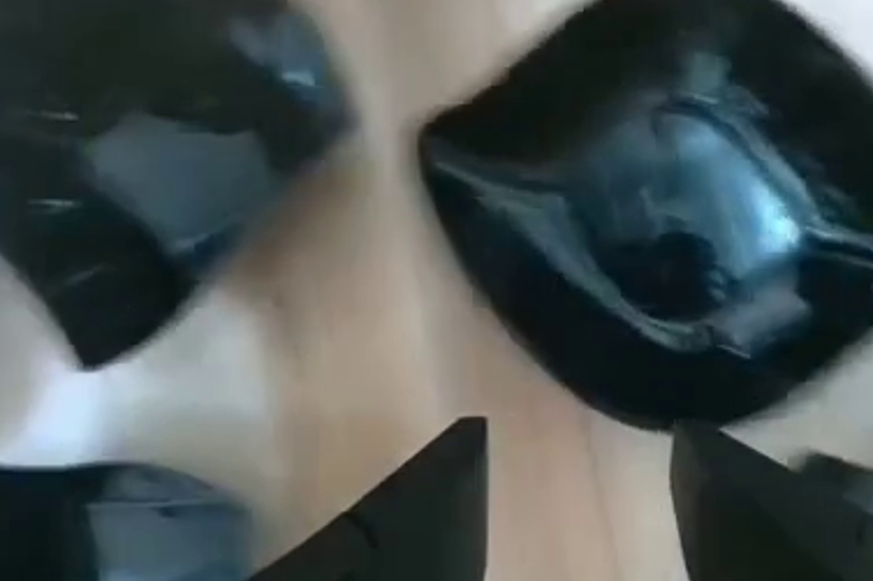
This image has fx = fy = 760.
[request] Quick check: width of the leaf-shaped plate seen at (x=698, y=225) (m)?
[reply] Close to 0.085 m.
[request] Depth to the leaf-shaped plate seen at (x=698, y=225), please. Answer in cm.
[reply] 14.8 cm or so.
